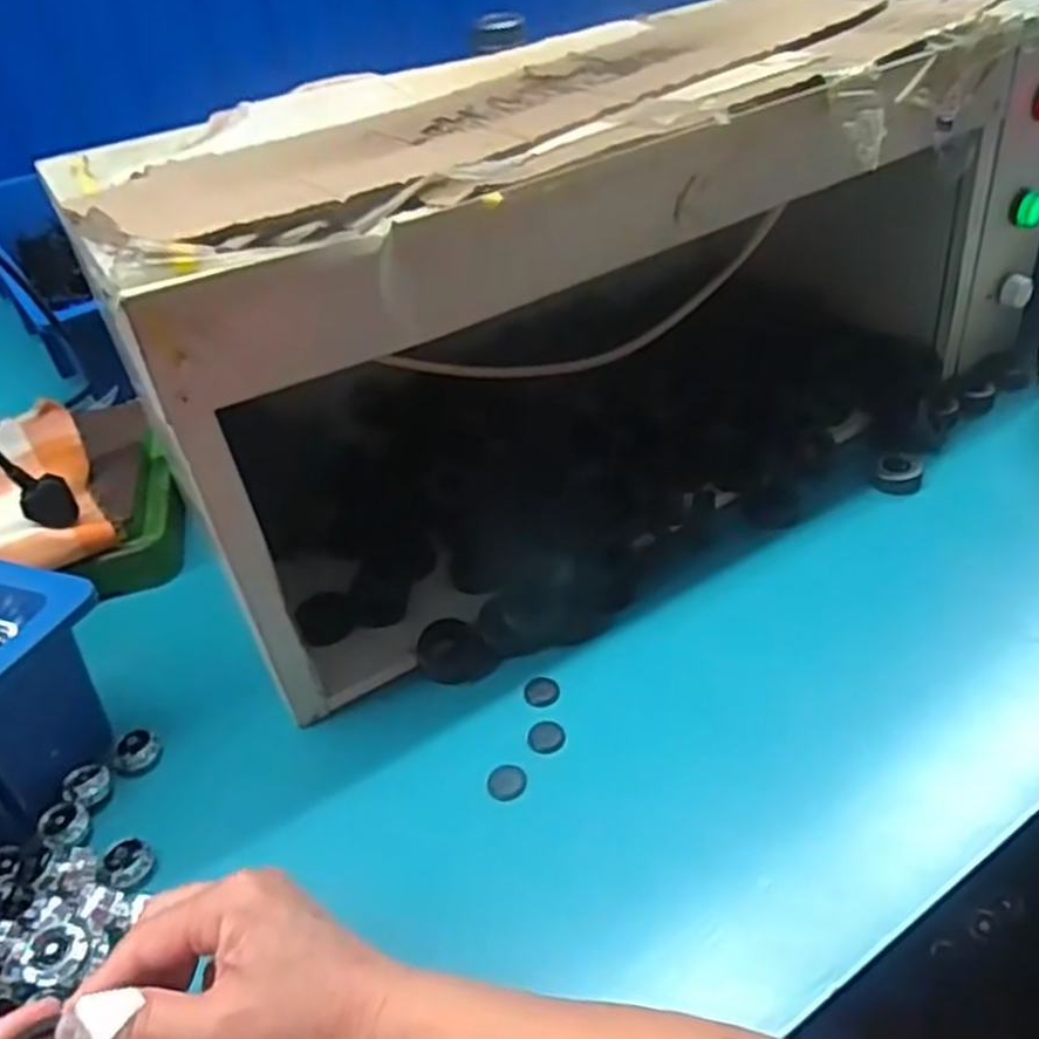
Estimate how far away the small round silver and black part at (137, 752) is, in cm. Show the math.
Edge pixels: (113, 752), (162, 751)
Real span ~ 2.8 cm
Span in pixels = sqrt((162 - 113)**2 + (752 - 751)**2) = 49 px
Focal length ~ 870 px
Distance from the camera = focal length * real span / span in pixels = 870 * 2.8 / 49 = 49.7 cm
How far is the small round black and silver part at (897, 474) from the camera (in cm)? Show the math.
Edge pixels: (871, 475), (924, 475)
Real span ~ 3.9 cm
Span in pixels = 924 - 871 = 53 px
Distance from the camera = focal length * real span / span in pixels = 870 * 3.9 / 53 = 64.0 cm
